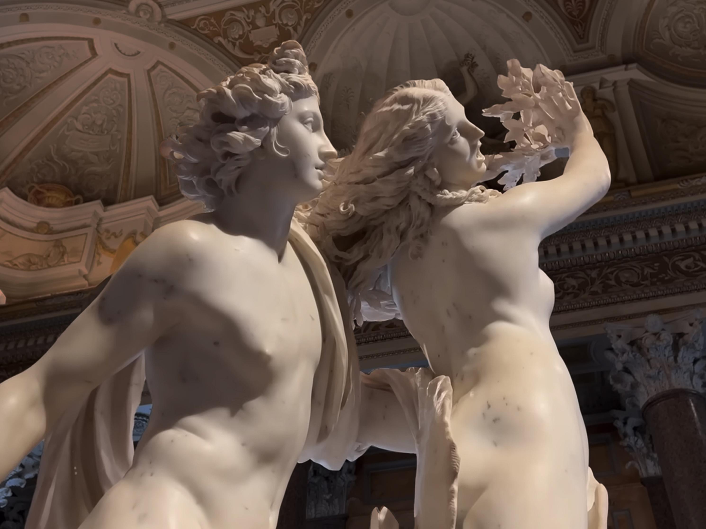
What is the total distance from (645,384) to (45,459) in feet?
16.7

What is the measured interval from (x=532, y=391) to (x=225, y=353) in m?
0.58

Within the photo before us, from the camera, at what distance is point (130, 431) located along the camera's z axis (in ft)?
4.75

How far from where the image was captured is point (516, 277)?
1602 mm

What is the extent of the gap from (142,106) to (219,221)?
318 inches

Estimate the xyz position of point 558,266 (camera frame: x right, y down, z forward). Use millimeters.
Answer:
(1872, 20, 6877)

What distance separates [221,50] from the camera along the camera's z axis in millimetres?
8429

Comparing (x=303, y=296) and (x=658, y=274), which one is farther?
(x=658, y=274)

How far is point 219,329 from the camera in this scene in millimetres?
1321

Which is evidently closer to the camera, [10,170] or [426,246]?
[426,246]

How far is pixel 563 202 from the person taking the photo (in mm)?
1734

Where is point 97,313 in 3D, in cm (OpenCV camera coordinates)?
(-44, 9, 130)

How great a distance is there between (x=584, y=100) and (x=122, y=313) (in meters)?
7.14

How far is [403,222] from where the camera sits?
67.8 inches

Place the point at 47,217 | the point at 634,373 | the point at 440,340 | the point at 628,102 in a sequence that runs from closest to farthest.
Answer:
the point at 440,340
the point at 634,373
the point at 628,102
the point at 47,217

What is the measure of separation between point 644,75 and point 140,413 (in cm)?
591

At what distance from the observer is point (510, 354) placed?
4.90 ft

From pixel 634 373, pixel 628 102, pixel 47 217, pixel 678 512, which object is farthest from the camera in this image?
pixel 47 217

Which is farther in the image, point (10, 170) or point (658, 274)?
point (10, 170)

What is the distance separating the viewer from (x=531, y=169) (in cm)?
200

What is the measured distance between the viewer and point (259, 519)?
1.23 m

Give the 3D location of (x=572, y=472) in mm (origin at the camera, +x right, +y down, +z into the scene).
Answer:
(395, 375, 1357)

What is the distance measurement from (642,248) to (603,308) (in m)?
0.71
